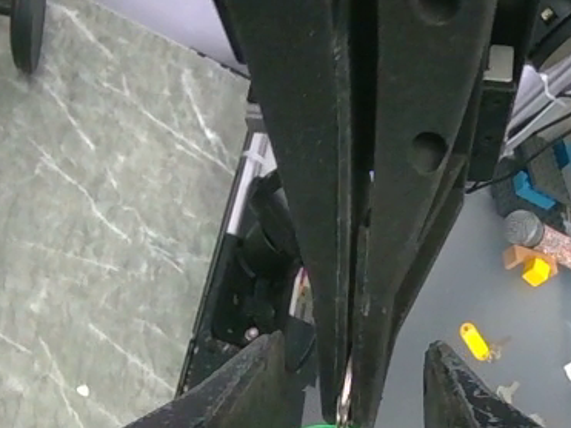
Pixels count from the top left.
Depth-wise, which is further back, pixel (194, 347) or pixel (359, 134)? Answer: pixel (194, 347)
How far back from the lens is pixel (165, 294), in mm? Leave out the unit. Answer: 633
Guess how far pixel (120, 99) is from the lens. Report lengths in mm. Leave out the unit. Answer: 732
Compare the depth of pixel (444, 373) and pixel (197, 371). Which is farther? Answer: pixel (197, 371)
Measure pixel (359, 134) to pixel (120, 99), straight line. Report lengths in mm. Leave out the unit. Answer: 616
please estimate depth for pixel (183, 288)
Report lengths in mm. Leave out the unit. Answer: 643
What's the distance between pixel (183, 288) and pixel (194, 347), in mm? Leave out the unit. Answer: 59
